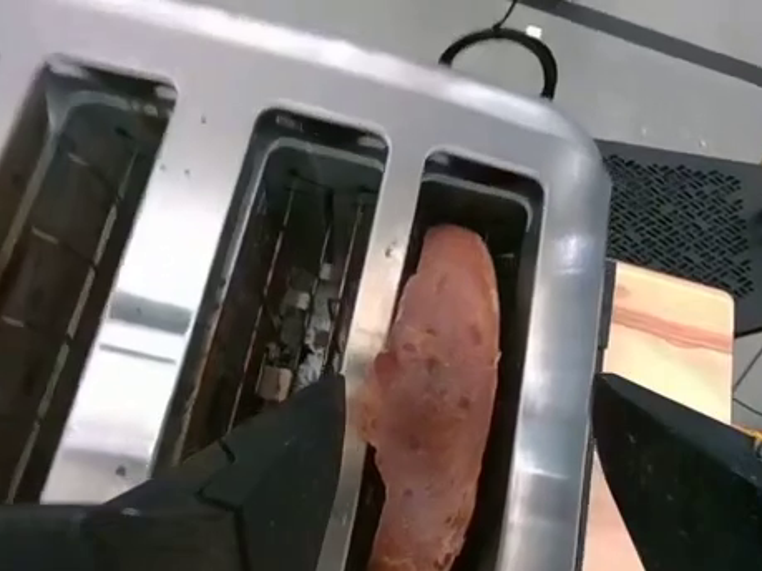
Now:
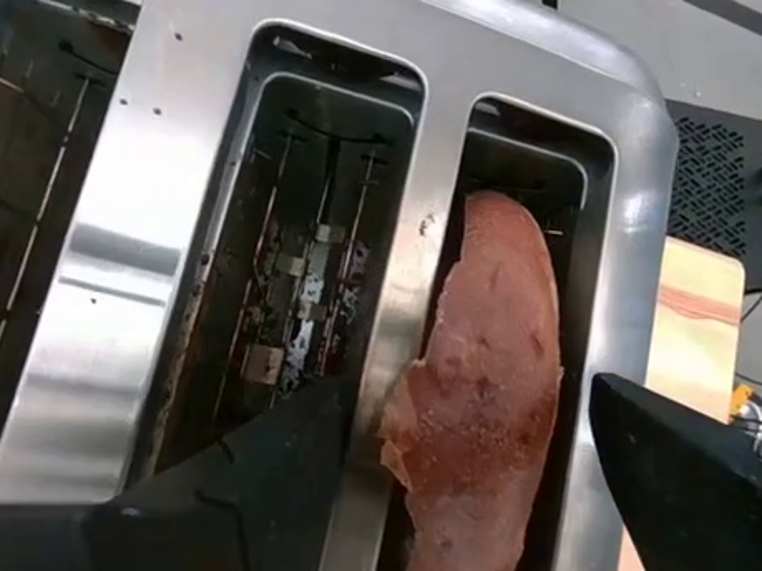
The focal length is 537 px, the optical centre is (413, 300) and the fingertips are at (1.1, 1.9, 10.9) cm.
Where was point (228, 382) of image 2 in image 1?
[243, 394]
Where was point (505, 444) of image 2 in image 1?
[449, 408]
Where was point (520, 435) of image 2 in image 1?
[461, 401]
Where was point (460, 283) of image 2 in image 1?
[415, 288]
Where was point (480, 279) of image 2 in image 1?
[430, 285]
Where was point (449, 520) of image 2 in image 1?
[408, 472]
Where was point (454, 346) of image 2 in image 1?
[409, 335]
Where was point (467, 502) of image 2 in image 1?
[422, 456]
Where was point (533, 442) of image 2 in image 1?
[474, 407]
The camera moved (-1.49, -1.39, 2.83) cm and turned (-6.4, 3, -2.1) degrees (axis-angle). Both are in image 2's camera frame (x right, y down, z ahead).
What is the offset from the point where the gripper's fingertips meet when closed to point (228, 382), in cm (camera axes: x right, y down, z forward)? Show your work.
Same point in image 1: (243, 394)
Lens distortion: small
Without the rotation = (243, 394) rotated by (6.4, -3, 2.1) degrees = (212, 327)
Disparity in y = 327 - 382 = -55 px
Pixels from centre = 327 - 300 = 27 px
Depth = (focal length * move down - pixels from centre * move ahead) / disparity = (537 * (-1.39) - 27 * 2.83) / (-55) = (-746.43 - 76.41) / (-55) = -822.84 / (-55) = 15.0 cm
Right of the camera = (x - centre x) * depth / focal length = (228 - 413) * 15.0 / 537 = -5.2 cm
Down from the camera = (y - centre y) * depth / focal length = (382 - 300) * 15.0 / 537 = 2.3 cm
From the fingertips = (right, down, depth) - fingertips = (-5.2, 2.3, 15.0) - (1.1, 1.9, 10.9) = (-6.3, 0.4, 4.1) cm
If I closed now, would that point be between the fingertips? no
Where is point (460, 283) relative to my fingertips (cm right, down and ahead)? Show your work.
Same point in image 1: (415, 288)
Lens distortion: small
Without the rotation = (415, 288) rotated by (6.4, -3, 2.1) degrees = (388, 227)
Disparity in x = 388 - 460 = -72 px
Pixels from centre = 388 - 413 = -25 px
Depth = (focal length * move right - pixels from centre * move ahead) / disparity = (537 * (-1.49) - (-25) * 2.83) / (-72) = (-800.13 - (-70.75)) / (-72) = -729.38 / (-72) = 10.1 cm
Right of the camera = (x - centre x) * depth / focal length = (460 - 413) * 10.1 / 537 = 0.9 cm
Down from the camera = (y - centre y) * depth / focal length = (283 - 300) * 10.1 / 537 = -0.3 cm
From the fingertips = (right, down, depth) - fingertips = (0.9, -0.3, 10.1) - (1.1, 1.9, 10.9) = (-0.2, -2.2, -0.8) cm
If I closed now, would that point be between the fingertips? no
